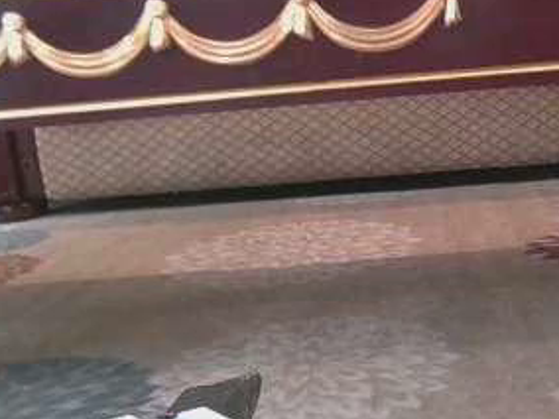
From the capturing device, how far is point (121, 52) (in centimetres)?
61.4

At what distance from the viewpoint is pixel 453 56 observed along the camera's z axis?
0.581 meters

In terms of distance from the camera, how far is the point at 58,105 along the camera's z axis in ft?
2.082

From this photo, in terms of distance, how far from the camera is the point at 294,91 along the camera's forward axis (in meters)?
0.608

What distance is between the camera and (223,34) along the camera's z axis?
602 mm

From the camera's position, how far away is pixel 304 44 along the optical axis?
594 millimetres

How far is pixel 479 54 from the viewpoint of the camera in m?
0.577

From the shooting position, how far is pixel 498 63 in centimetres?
57.7

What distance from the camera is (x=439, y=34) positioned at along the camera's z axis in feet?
1.890
